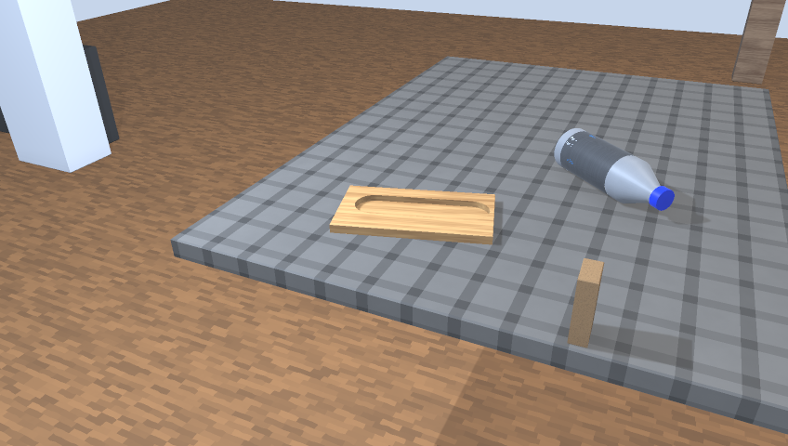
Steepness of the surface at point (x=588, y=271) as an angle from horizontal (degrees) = 0°
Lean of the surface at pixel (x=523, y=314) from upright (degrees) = 90°
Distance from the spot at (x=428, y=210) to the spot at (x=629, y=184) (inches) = 10.7 inches
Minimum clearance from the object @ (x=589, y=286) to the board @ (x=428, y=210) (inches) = 6.4 inches
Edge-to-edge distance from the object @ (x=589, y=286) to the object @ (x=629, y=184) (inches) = 9.7 inches
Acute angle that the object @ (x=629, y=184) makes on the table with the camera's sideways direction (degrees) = 67°
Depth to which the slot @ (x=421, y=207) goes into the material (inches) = 0.3 inches
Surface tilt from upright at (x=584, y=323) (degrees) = 0°
